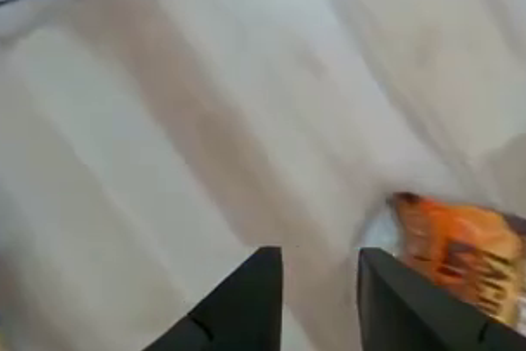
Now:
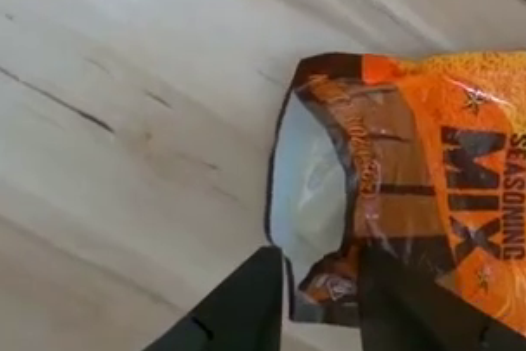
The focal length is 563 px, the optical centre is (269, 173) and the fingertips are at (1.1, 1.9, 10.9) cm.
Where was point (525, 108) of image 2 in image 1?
[489, 238]
